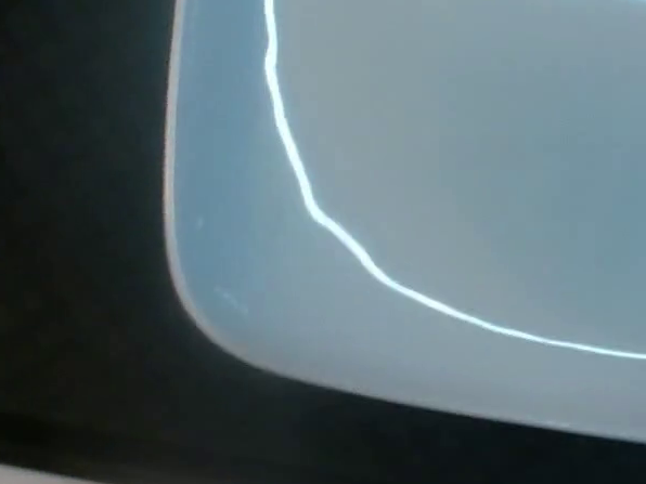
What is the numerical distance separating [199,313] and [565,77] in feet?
0.391

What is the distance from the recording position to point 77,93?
279 millimetres

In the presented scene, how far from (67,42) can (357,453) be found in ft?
0.451

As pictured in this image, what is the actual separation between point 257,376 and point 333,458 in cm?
3.2

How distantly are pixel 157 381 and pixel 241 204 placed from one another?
0.180 feet

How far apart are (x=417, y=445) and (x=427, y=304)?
0.040 metres

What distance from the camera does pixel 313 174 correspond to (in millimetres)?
273

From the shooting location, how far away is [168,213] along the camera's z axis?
0.274 metres

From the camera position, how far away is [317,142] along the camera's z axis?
272mm

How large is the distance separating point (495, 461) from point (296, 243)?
0.083 meters

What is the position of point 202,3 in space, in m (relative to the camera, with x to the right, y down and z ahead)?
(-0.032, -0.064, 0.271)

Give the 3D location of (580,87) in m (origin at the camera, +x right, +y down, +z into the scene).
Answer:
(0.070, -0.043, 0.263)

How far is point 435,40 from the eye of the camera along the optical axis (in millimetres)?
267

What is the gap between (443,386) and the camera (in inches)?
10.76

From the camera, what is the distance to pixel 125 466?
0.286 meters

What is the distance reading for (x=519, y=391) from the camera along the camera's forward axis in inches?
10.68

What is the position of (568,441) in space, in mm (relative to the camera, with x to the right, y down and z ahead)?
(69, 56, 272)

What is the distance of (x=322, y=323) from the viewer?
0.275m
